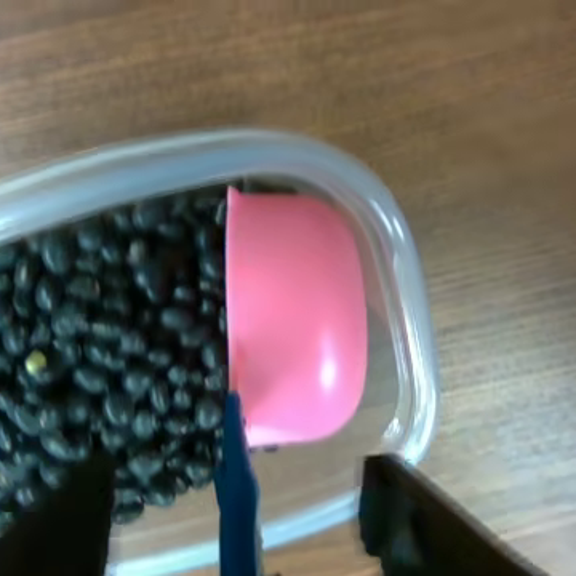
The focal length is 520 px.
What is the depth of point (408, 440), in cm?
15.2
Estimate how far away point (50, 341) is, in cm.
14.8
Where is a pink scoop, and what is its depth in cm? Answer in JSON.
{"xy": [295, 285], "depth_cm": 13.4}
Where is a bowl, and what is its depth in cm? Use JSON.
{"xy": [125, 173], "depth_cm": 12.3}
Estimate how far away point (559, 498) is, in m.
0.250
